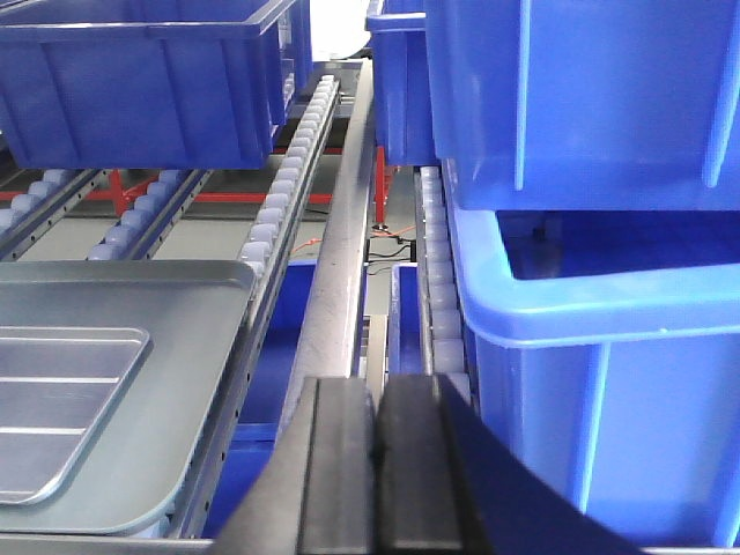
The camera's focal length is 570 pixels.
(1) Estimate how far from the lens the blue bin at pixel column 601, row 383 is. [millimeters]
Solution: About 211 mm
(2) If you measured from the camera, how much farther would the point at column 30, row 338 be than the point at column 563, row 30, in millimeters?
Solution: About 219 mm
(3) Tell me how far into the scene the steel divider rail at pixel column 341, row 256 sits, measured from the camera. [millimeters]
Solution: About 477 mm
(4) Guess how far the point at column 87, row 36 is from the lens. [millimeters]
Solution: About 610 mm
